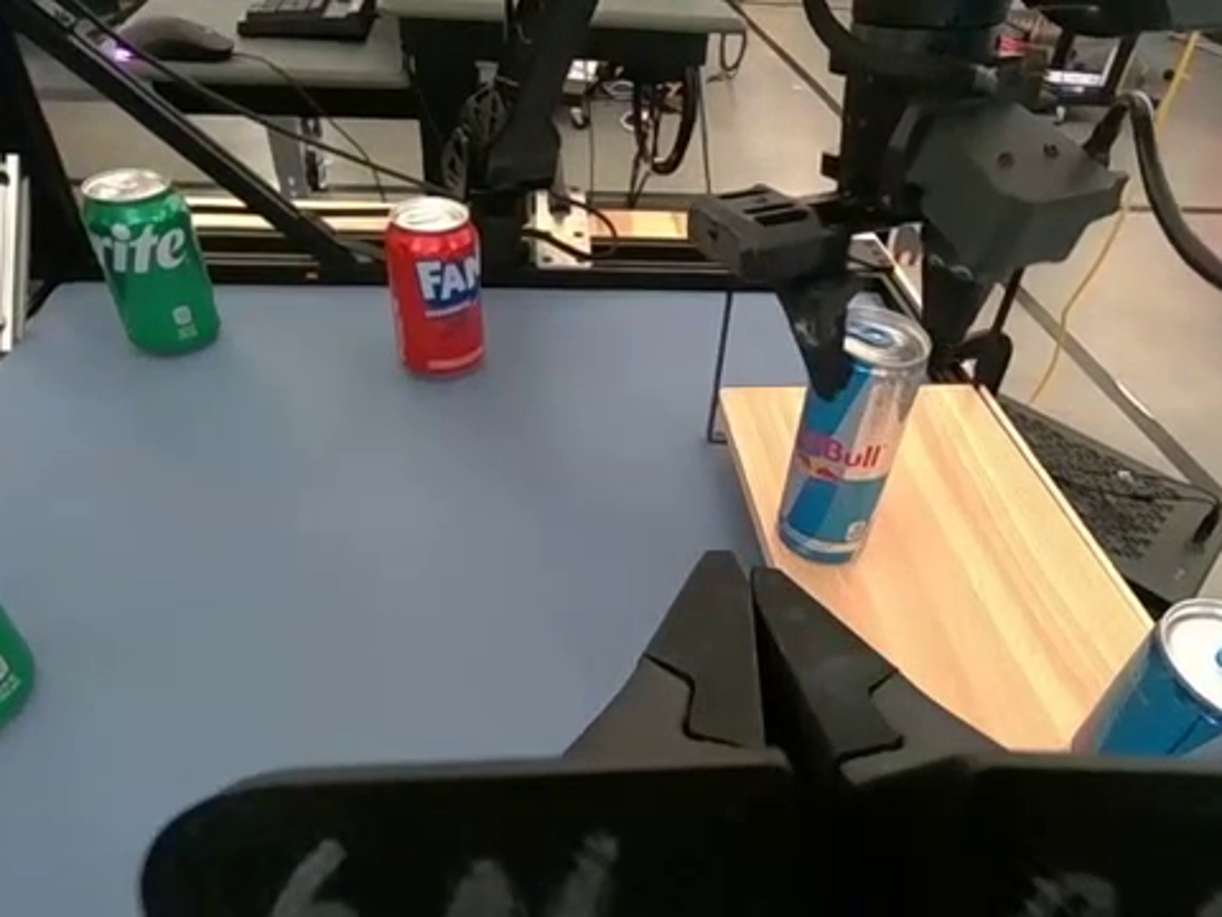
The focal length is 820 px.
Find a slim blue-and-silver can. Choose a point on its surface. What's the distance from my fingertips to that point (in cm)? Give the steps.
Where the fingertips would meet: pixel (751, 605), depth ~ 10.9 cm
Slim blue-and-silver can: pixel (838, 454), depth ~ 41.6 cm
Ahead = object depth - fingertip depth = 41.6 - 10.9 = 30.7 cm
Right of the fingertips ~ 7.4 cm
Down from the fingertips ~ -2.4 cm
Straight-line distance = sqrt(ahead**2 + right**2 + down**2) = sqrt(30.7**2 + 7.4**2 + (-2.4)**2) = 31.7 cm
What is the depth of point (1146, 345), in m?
2.278
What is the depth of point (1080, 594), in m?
0.468
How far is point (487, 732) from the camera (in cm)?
41.4
